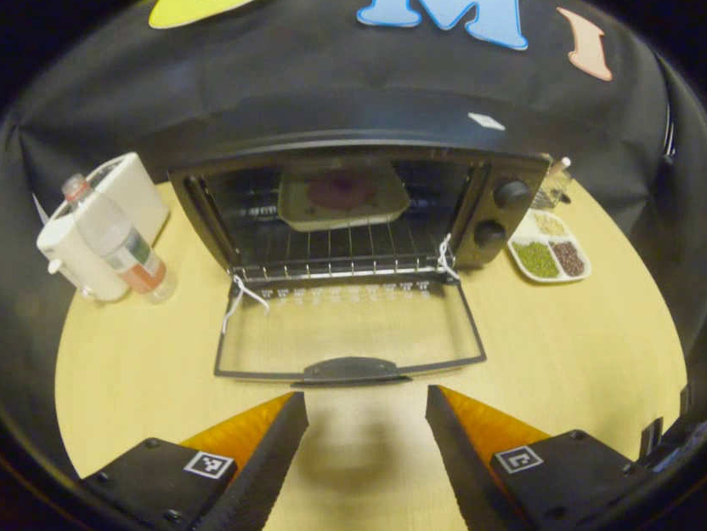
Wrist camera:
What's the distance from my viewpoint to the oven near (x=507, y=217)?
Around 24.8 cm.
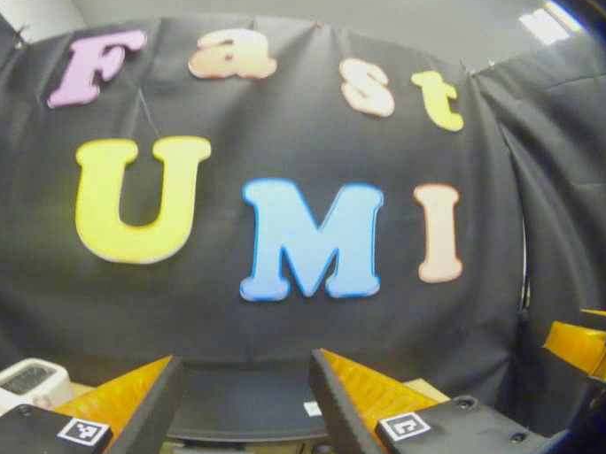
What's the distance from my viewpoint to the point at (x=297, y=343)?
Around 52.1 cm.
